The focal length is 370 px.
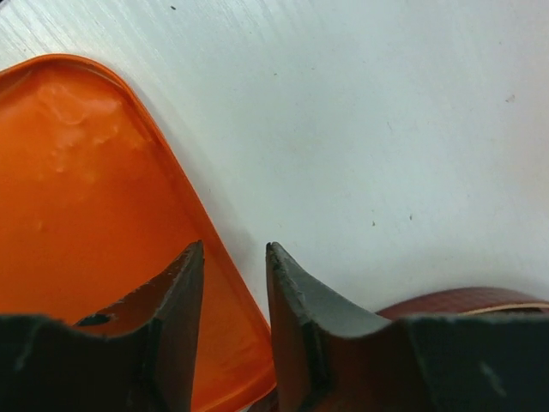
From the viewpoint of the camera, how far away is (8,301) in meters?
0.143

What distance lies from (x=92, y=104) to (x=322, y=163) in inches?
3.79

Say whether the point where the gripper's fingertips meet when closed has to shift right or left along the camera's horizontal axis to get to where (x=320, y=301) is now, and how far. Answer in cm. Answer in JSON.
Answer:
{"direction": "right", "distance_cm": 2.7}

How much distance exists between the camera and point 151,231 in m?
0.150

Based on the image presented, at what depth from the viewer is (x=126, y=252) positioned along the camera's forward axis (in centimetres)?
15.1

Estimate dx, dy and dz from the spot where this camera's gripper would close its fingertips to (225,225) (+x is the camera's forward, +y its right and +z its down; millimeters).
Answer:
(15, -5, -9)

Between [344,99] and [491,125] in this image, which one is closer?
[344,99]

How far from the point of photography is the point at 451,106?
6.88 inches

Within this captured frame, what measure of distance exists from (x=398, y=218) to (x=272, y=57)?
0.332ft

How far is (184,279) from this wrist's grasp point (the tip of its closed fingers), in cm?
4.9

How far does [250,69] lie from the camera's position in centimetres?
14.1

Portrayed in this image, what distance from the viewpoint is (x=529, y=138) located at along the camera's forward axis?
196mm

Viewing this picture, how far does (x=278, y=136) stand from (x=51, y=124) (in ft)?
0.282

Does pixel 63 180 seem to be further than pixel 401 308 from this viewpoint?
No

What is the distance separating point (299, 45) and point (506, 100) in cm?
10.6

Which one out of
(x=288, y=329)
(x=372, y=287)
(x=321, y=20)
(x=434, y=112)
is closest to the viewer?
(x=288, y=329)

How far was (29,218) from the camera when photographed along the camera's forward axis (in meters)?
0.133

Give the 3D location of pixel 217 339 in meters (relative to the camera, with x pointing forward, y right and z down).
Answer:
(0.184, -0.029, 0.067)

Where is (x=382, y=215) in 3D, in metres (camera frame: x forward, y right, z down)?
(0.187, 0.052, 0.004)

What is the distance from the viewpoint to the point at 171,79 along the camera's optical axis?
0.437ft

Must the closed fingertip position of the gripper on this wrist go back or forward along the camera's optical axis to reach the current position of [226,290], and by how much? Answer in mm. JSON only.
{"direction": "forward", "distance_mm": 26}

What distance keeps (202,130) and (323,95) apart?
52mm

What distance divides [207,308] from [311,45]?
12.4cm

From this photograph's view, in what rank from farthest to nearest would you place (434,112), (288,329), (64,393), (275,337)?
(434,112) → (275,337) → (288,329) → (64,393)

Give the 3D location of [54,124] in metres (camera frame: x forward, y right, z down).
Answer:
(0.124, -0.078, -0.029)

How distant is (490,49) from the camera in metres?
0.169
